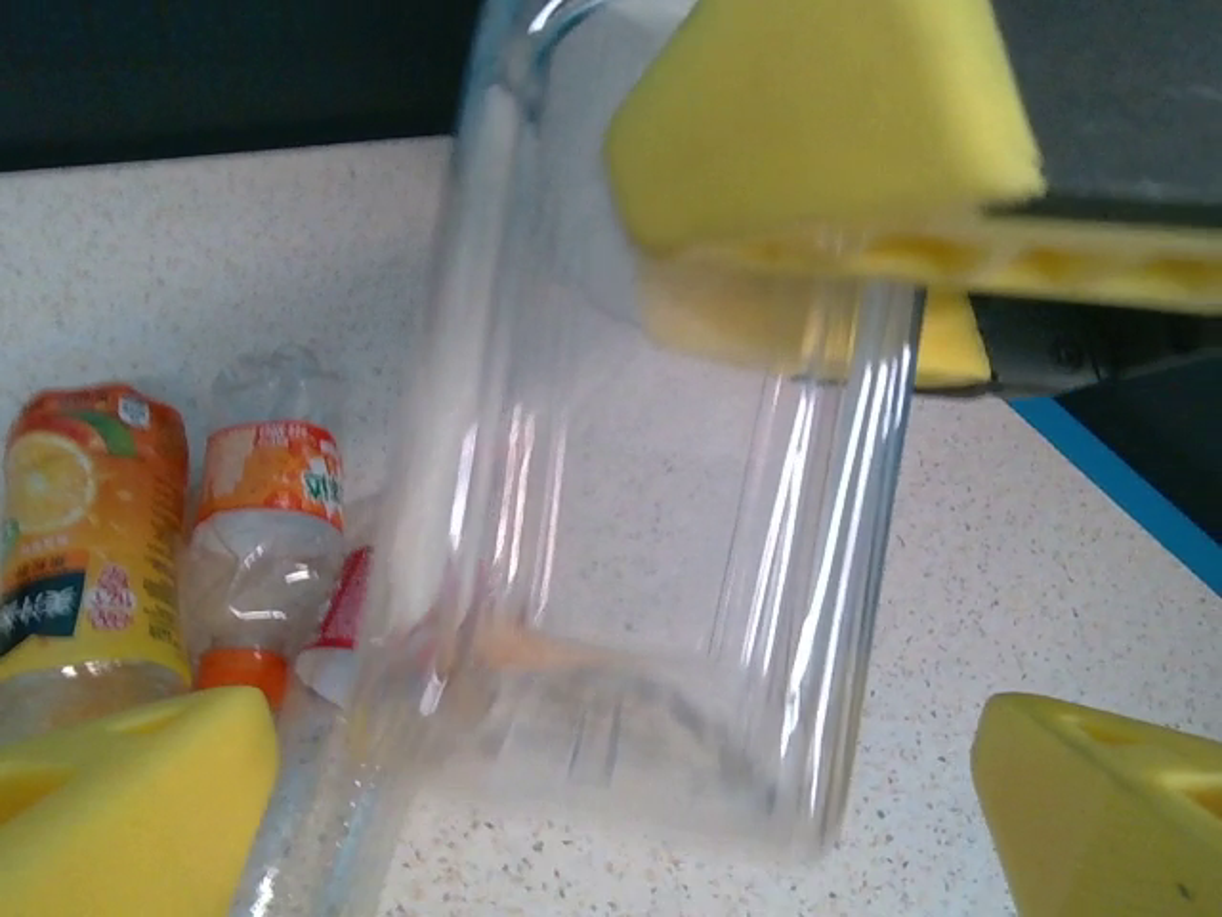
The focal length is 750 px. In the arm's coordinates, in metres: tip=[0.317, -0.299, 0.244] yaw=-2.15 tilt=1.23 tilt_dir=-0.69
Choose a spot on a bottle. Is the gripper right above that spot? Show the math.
Bottle: at (264, 554)
Going straight down, the gripper lands: below the picture
Gap right in the picture ≈ -0.089 m
Gap up in the picture ≈ 0.123 m
Picture right, in the arm's axes = (cos(yaw), sin(yaw)) = (cos(-2.15), sin(-2.15)) = (-0.547, -0.837)
Picture up, in the arm's axes = (-sin(yaw), cos(yaw)) = (0.837, -0.547)
Move = gap right · picture right + gap up · picture up = -0.089 · (-0.547, -0.837) + 0.123 · (0.837, -0.547) = (0.152, 0.007) m
Goal = tip + move = (0.317, -0.299) + (0.152, 0.007) = (0.469, -0.292) m
Length of the move = √(0.152² + 0.007²) = 0.152 m
Lined up (within 0.02 m)? 0.152 ≥ 0.02, so no
